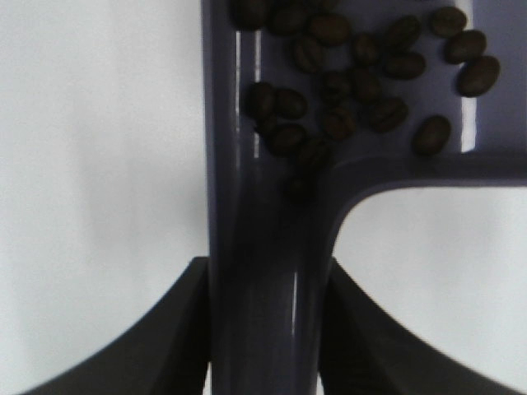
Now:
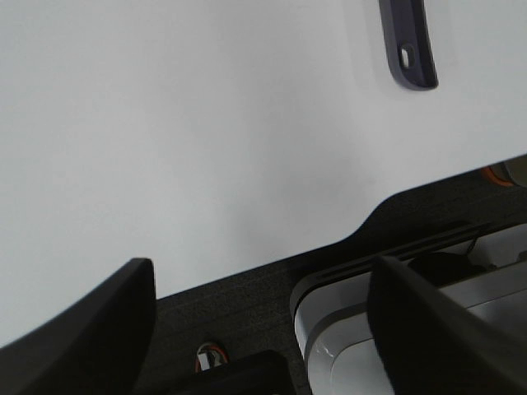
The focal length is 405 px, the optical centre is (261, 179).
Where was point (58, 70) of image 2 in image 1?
out of view
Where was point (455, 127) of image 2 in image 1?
out of view
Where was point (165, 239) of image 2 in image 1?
out of view
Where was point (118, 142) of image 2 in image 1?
out of view
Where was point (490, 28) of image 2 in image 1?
out of view
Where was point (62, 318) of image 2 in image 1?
on the gripper
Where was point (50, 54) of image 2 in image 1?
out of view
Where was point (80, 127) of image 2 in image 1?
out of view
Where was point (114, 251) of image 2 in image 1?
out of view
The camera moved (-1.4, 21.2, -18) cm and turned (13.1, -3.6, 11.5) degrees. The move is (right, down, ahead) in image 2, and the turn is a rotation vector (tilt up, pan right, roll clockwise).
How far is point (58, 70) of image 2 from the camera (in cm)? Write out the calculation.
Same point in image 1: out of view, so can't triangulate
Estimated depth ~ 34.6 cm
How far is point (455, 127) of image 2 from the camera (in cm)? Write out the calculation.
Same point in image 1: out of view, so can't triangulate
Estimated depth ~ 34.0 cm
